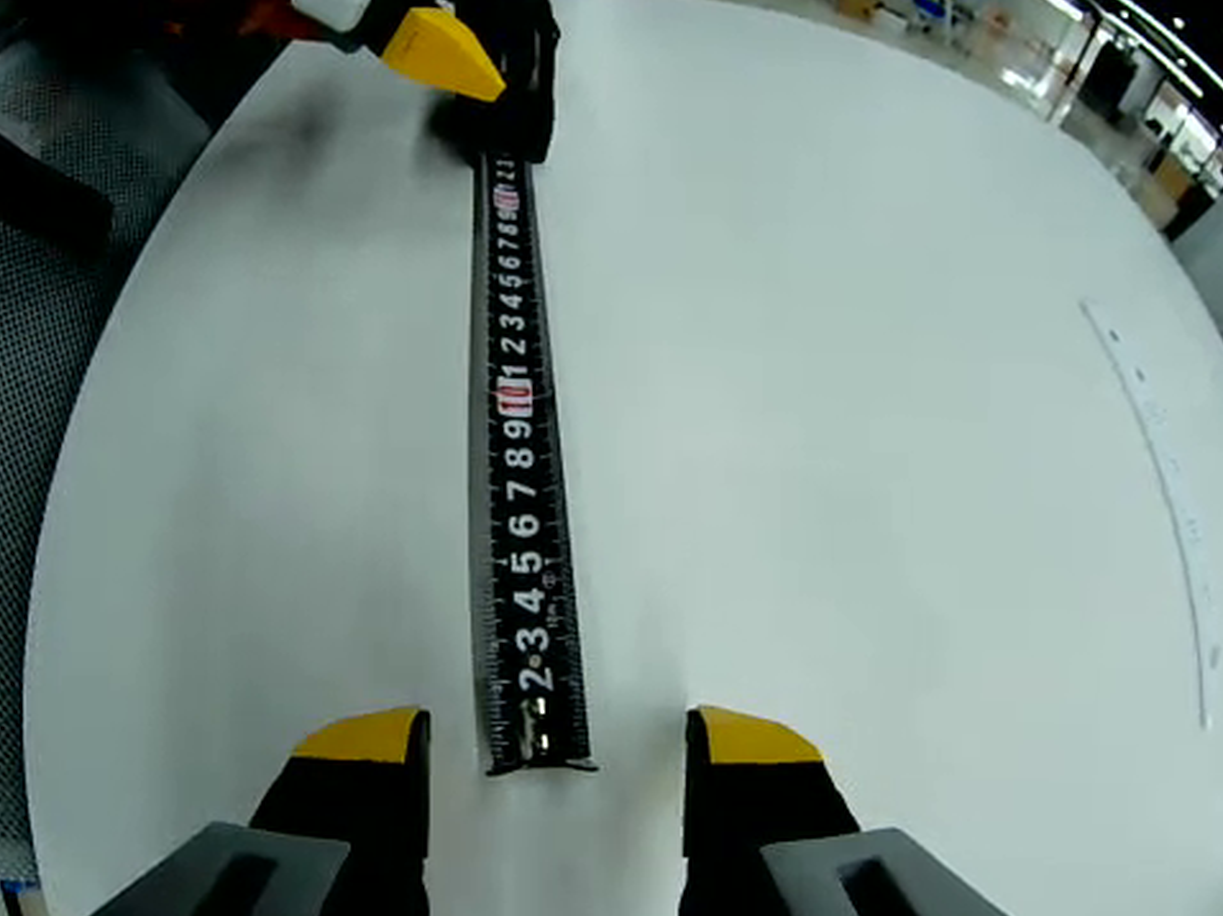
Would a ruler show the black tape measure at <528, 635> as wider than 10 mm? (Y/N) Y
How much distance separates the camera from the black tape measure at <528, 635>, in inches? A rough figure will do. 5
